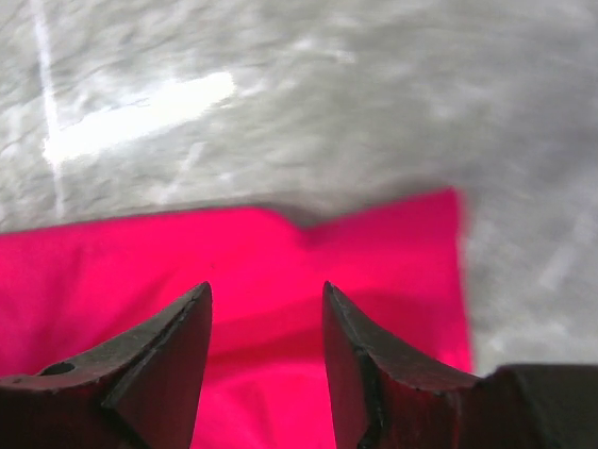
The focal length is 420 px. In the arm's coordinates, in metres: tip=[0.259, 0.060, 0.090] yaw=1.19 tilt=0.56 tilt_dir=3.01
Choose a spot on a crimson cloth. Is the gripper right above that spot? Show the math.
Crimson cloth: pixel (23, 300)
Spot straight below the gripper: (294, 230)
Gap right in the image ≈ -0.171 m
Gap up in the image ≈ -0.052 m
Image right, in the arm's axes = (cos(yaw), sin(yaw)) = (cos(1.19), sin(1.19)) = (0.372, 0.928)
Image up, in the arm's axes = (-sin(yaw), cos(yaw)) = (-0.928, 0.372)
Move = gap right × image right + gap up × image up = -0.171 × (0.372, 0.928) + (-0.052) × (-0.928, 0.372) = (-0.015, -0.178) m
Target = tip + move = (0.259, 0.060) + (-0.015, -0.178) = (0.244, -0.118) m
Distance to move = √((-0.015)² + (-0.178)²) = 0.179 m
Lined up (within 0.02 m)? 0.179 ≥ 0.02, so no
